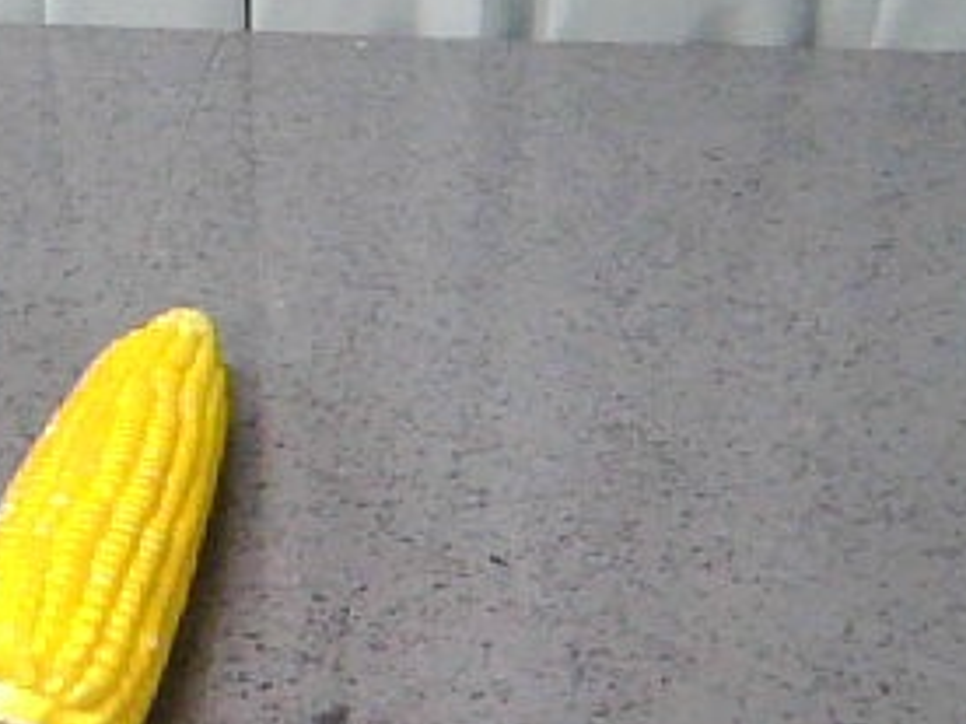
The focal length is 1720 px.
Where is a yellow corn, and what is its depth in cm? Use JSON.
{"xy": [47, 659], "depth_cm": 36.7}
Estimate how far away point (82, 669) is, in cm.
36.9
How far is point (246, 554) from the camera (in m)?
0.464
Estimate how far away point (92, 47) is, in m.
0.744
